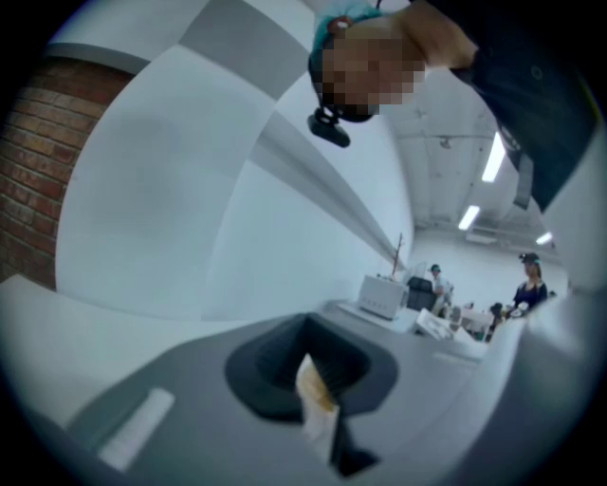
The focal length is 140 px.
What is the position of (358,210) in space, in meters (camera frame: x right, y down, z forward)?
(0.417, -0.246, 1.044)

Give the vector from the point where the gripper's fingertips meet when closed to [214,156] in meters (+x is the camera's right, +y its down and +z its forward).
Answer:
(-0.222, -0.259, 0.168)

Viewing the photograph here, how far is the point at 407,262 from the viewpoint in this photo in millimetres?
3741

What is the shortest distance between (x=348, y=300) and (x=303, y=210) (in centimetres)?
103.5

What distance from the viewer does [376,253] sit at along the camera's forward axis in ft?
5.620

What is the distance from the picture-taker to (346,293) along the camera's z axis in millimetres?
1252

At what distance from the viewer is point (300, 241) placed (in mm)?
742

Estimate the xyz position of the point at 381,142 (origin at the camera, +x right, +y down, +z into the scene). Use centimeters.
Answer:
(74.8, -96.7, 112.5)

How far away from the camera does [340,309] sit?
0.858m

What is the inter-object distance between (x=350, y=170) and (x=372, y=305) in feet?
2.824

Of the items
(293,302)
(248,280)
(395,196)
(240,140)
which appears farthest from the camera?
(395,196)

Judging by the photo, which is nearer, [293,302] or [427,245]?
[293,302]

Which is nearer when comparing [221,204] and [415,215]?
[221,204]

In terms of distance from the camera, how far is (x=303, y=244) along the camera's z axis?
0.764 meters

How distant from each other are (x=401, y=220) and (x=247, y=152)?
2.503 metres

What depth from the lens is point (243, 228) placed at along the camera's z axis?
0.520 m

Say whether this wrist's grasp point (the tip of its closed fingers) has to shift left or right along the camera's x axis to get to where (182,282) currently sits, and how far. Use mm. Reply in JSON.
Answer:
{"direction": "left", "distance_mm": 291}

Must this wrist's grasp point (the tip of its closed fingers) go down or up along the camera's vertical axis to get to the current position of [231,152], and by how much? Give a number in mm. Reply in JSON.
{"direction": "up", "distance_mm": 281}

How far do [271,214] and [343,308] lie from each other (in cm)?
71.3

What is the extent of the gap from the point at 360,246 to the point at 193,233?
4.305 ft

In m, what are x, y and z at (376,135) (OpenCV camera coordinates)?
(0.628, -0.944, 1.009)

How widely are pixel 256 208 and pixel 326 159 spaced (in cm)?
37.8

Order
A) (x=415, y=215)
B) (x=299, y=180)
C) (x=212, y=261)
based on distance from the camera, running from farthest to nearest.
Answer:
1. (x=415, y=215)
2. (x=299, y=180)
3. (x=212, y=261)

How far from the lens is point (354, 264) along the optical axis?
126.7 cm

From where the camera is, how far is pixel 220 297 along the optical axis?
482mm

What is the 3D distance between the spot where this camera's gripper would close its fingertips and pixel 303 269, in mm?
689

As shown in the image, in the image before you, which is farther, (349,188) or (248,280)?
(349,188)
